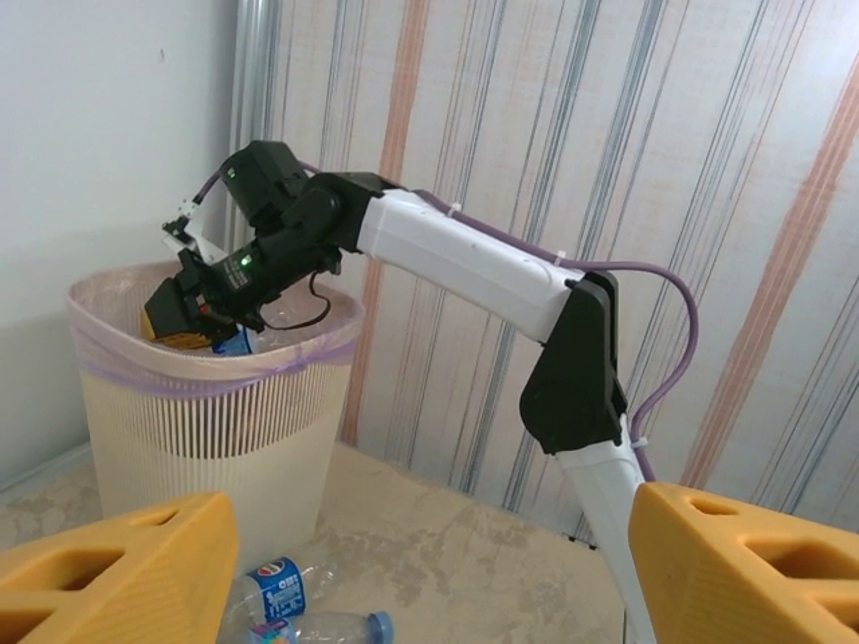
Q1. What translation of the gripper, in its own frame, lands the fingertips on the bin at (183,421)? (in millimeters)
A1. left 207, down 200 and forward 287

